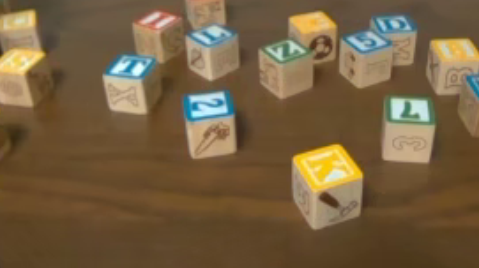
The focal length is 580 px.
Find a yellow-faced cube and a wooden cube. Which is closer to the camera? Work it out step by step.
Yellow-faced cube: at (22, 67), depth ≈ 40.4 cm
Wooden cube: at (327, 178), depth ≈ 30.4 cm
Comparison: 30.4 < 40.4
Answer: wooden cube
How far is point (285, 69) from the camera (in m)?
0.409
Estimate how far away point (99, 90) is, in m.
0.433
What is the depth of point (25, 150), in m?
0.374
